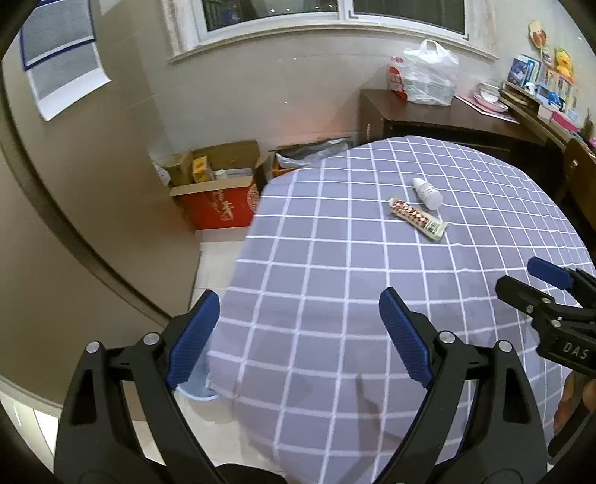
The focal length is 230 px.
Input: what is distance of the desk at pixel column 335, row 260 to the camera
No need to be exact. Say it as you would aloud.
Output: Nine inches
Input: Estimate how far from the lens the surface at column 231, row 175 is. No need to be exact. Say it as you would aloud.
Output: Forty-eight inches
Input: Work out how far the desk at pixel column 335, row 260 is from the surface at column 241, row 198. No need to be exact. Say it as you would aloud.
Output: Thirty-eight inches
